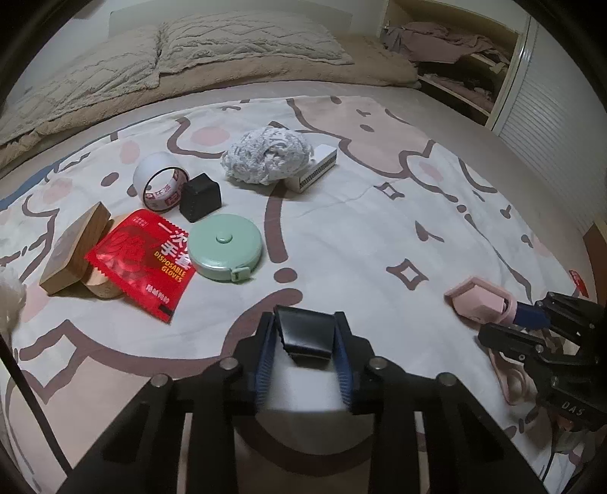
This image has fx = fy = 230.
In this image, the depth of the small black wedge-shaped plastic clip near (306, 335) is roughly 0.103 m.
Between the patterned white blanket near (360, 212) and the mint-green round tape measure near (226, 247), the distance is 0.115 m.
Measured from the camera, the white tape roll near (158, 183) is 0.179 m away.
For point (233, 402) versus the red glove packet near (147, 263), closer to the camera is point (233, 402).
Looking at the mint-green round tape measure near (226, 247) and the patterned white blanket near (360, 212), what sits nearer the lens is the mint-green round tape measure.
Along the camera's viewing axis, the black cube near (201, 196) is 0.154 m out.
Looking through the camera, point (480, 141) is about 0.516 m away.
The distance of point (480, 141) from the red glove packet near (147, 263) is about 0.874 m.
